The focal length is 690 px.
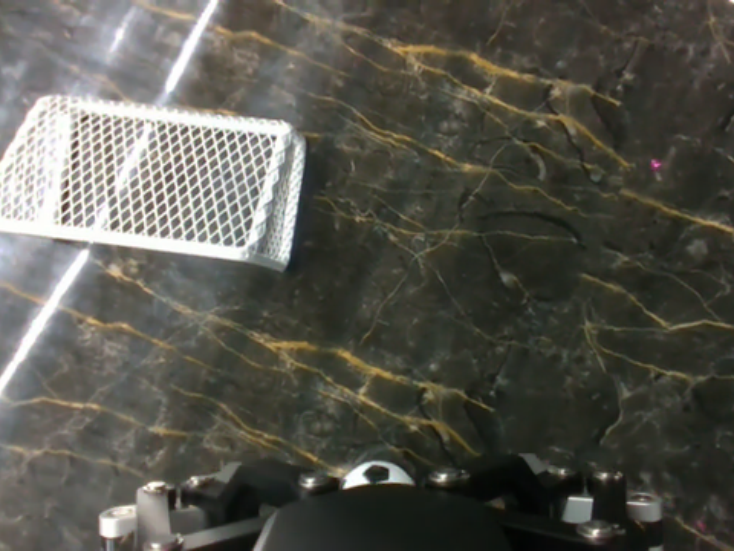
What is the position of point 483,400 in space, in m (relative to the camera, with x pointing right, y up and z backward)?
(0.051, -0.055, -0.302)

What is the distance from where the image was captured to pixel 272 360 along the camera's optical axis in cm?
31.4

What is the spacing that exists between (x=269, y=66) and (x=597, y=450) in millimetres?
227

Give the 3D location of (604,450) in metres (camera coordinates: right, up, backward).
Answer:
(0.102, -0.075, -0.294)

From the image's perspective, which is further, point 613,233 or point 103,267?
point 103,267

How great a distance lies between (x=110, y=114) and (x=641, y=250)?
0.249 meters

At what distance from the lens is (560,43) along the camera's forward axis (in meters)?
0.310

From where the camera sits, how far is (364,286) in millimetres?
311

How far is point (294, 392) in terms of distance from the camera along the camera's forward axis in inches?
12.26

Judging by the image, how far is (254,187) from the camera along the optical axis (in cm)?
31.3

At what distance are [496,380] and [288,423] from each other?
0.310 feet

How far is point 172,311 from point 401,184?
0.120m

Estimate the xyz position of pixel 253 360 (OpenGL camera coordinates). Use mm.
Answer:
(-51, -38, -315)

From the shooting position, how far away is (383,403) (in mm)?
306

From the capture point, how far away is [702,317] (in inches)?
11.58

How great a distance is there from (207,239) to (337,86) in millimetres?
92

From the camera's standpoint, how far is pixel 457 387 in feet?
0.995

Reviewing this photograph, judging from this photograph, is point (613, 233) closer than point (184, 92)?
Yes

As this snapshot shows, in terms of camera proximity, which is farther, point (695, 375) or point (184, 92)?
point (184, 92)

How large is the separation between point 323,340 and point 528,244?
10.1 cm

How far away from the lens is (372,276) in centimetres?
31.1
